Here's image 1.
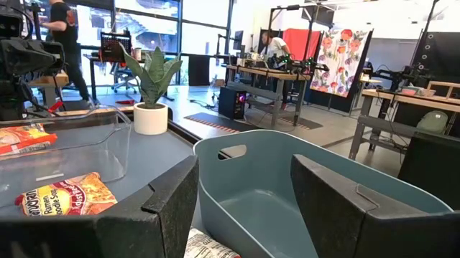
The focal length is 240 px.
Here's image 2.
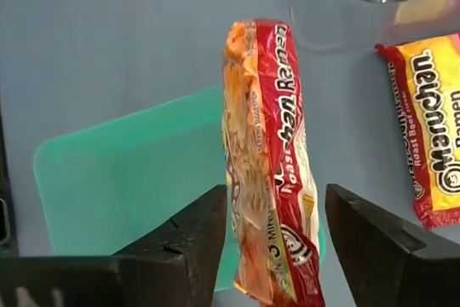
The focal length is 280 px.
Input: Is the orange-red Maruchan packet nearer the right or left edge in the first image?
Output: Left.
